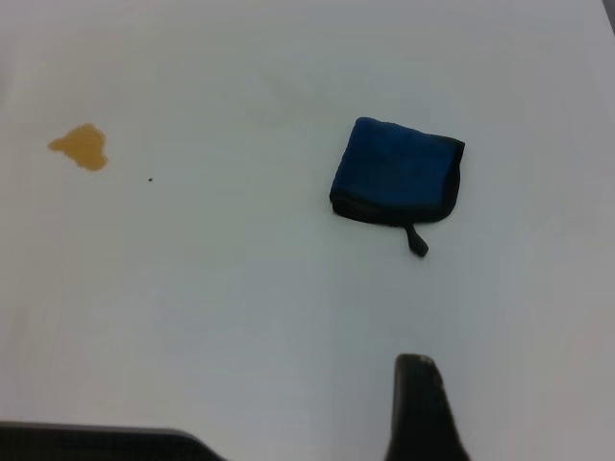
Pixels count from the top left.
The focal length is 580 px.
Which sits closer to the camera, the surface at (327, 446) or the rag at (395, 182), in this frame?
the surface at (327, 446)
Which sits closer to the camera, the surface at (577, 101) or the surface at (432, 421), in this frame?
the surface at (432, 421)
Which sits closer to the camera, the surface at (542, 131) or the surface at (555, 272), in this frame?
the surface at (555, 272)
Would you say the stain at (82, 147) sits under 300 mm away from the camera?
nope
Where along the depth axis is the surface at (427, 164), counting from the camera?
573 mm
